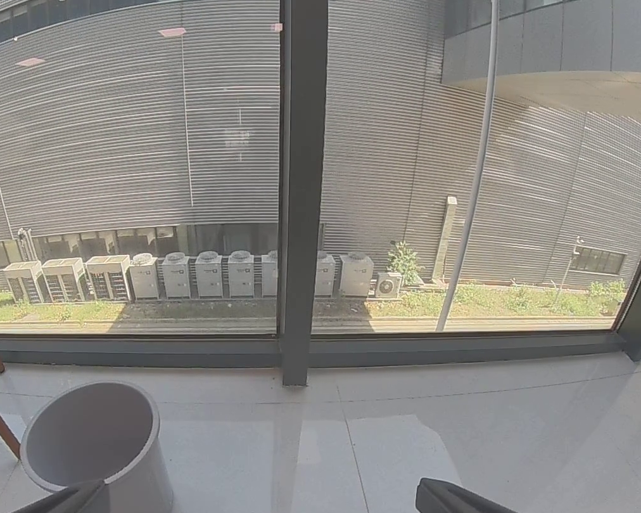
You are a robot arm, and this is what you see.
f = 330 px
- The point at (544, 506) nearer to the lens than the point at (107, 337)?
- Yes
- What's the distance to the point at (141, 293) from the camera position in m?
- 0.856 m, roughly.
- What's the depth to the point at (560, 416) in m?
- The point at (560, 416) sits about 0.788 m away.
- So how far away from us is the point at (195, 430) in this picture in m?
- 0.646 m, roughly.
